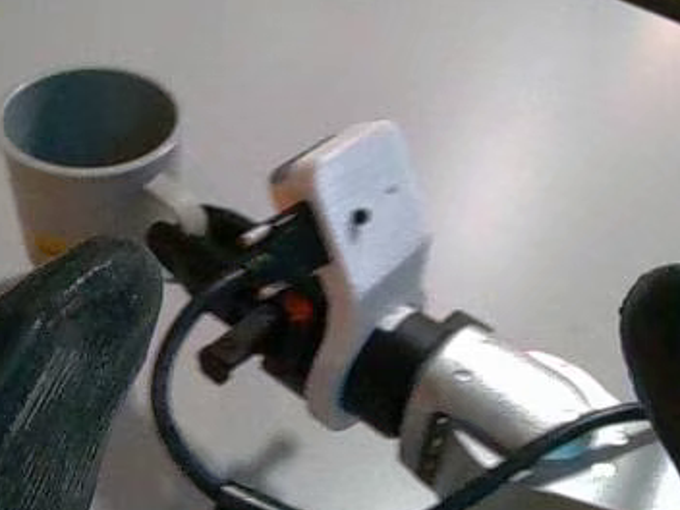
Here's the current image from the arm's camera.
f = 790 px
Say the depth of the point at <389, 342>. around 0.269m
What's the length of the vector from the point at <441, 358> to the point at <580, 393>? around 0.045m
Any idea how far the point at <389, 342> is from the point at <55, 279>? around 0.194m
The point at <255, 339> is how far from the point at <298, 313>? around 0.017m
